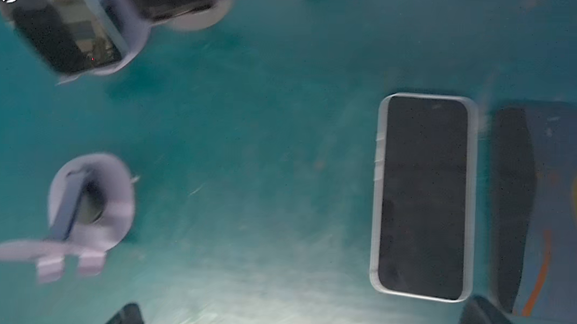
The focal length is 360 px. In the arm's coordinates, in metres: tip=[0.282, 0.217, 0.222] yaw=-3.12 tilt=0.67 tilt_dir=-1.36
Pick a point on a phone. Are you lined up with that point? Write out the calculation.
Phone: pixel (424, 194)
Spot straight below the gripper: (328, 231)
Error right in the picture ~ 0.077 m
Error up in the picture ~ 0.027 m
Picture right, in the arm's axes = (cos(yaw), sin(yaw)) = (cos(-3.12), sin(-3.12)) = (-1.000, -0.022)
Picture up, in the arm's axes = (-sin(yaw), cos(yaw)) = (0.022, -1.000)
Move = error right * picture right + error up * picture up = 0.077 * (-1.000, -0.022) + 0.027 * (0.022, -1.000) = (-0.076, -0.029) m
Target = tip + move = (0.282, 0.217) + (-0.076, -0.029) = (0.206, 0.188) m
Length of the move = sqrt((-0.076)**2 + (-0.029)**2) = 0.081 m
Lined up (within 0.02 m)? 0.081 >= 0.02, so no
